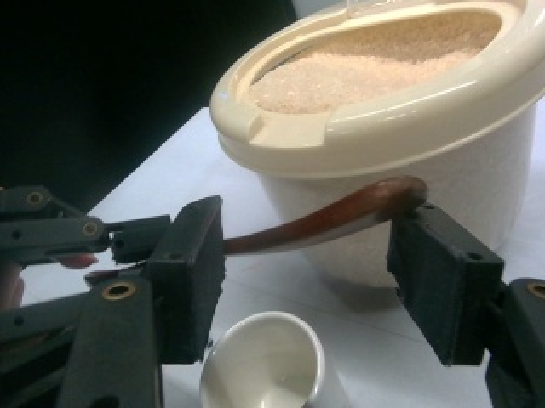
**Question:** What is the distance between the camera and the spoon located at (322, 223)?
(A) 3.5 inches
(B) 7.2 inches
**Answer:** (A)

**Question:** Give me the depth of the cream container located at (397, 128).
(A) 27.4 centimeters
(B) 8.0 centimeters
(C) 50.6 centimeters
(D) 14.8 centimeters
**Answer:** (D)

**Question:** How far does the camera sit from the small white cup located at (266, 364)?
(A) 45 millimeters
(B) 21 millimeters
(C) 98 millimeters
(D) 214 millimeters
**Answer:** (D)

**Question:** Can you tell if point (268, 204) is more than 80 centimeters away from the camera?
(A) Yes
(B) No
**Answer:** (B)

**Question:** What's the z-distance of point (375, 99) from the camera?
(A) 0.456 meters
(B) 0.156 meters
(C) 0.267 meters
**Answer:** (B)

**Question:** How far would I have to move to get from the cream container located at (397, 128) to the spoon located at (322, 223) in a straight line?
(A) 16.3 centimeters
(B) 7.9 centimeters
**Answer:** (B)

